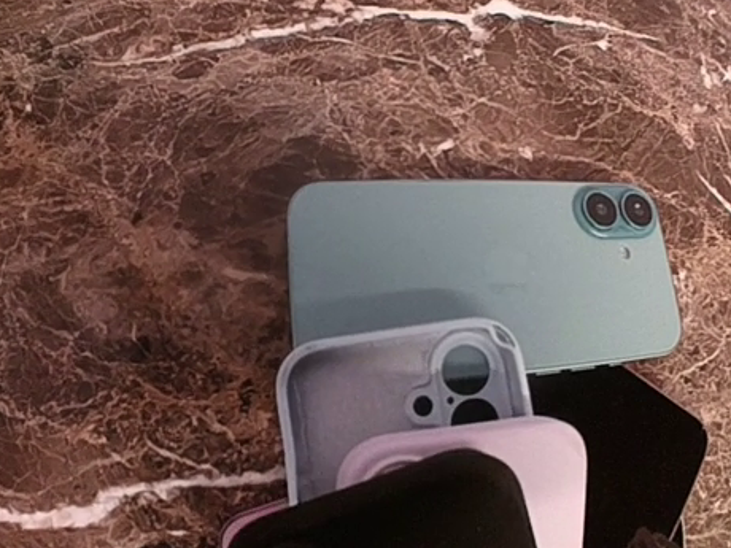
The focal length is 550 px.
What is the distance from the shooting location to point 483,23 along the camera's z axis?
24.0cm

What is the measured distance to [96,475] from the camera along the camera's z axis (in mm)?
160

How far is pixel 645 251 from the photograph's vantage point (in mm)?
194

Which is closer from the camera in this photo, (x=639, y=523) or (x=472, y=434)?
(x=472, y=434)

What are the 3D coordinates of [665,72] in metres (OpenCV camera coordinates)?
(0.165, -0.114, 0.258)

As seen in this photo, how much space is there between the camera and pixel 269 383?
0.588 ft

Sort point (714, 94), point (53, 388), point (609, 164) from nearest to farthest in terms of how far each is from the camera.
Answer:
point (53, 388) < point (609, 164) < point (714, 94)

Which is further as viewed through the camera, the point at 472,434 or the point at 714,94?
the point at 714,94

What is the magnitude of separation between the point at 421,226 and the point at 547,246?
47mm

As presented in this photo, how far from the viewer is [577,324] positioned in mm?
180

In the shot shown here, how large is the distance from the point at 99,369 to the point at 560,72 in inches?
9.29

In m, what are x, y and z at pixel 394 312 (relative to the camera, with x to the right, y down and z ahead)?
(0.009, 0.012, 0.173)

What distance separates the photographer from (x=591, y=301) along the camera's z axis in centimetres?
18.3

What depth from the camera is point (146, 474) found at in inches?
6.43

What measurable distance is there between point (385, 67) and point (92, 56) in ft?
0.413

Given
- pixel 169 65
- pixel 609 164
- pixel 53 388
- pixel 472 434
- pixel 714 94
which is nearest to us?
pixel 472 434

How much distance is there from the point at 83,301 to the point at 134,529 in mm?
80

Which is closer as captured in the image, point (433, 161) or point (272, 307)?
point (272, 307)

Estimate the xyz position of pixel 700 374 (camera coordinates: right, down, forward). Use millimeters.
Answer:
(150, 45, 211)

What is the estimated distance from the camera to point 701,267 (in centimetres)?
22.6

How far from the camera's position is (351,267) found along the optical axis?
17.6cm

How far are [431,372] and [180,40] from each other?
0.552ft

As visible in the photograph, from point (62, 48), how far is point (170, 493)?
18.6cm
